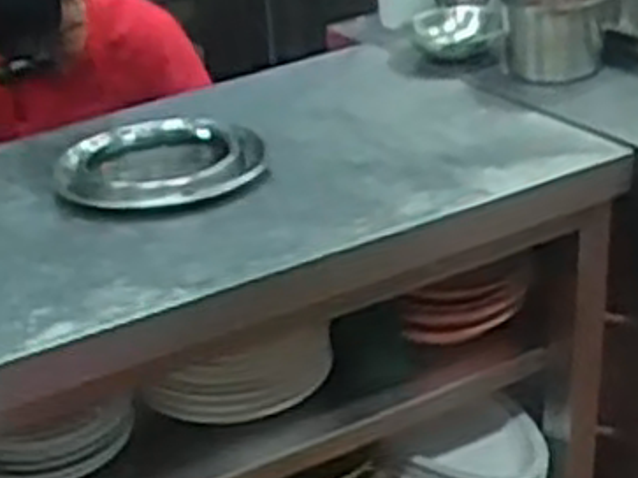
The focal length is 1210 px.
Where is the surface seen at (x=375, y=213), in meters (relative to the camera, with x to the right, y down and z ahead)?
(0.065, -0.029, 1.428)

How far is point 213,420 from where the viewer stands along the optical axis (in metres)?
1.546

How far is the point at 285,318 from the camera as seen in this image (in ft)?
4.524

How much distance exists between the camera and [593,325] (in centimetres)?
171.7

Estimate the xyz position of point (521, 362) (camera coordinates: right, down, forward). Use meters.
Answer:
(0.278, 0.171, 1.686)

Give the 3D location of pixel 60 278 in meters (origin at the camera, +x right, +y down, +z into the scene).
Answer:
(-0.295, 0.045, 1.372)

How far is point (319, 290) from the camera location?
54.08 inches

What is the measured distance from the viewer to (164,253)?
4.634ft

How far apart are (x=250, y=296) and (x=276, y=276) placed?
38 millimetres

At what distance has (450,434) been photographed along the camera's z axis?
1.700 meters

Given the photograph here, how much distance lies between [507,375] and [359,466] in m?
0.251

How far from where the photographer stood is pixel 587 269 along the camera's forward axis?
1.642m

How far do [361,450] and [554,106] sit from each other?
0.543 meters

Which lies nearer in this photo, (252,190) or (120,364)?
(120,364)

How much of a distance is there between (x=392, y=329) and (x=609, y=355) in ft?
1.234

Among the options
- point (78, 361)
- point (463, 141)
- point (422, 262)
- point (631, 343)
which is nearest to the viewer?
point (78, 361)

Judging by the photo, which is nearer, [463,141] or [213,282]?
[213,282]

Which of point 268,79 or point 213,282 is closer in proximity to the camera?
point 213,282

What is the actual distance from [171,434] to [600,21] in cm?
88.3

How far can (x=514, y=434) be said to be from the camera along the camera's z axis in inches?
68.63

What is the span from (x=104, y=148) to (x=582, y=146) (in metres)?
0.636

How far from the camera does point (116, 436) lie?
4.841 feet

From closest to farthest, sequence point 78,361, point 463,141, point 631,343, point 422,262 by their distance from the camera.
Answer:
point 78,361, point 422,262, point 463,141, point 631,343
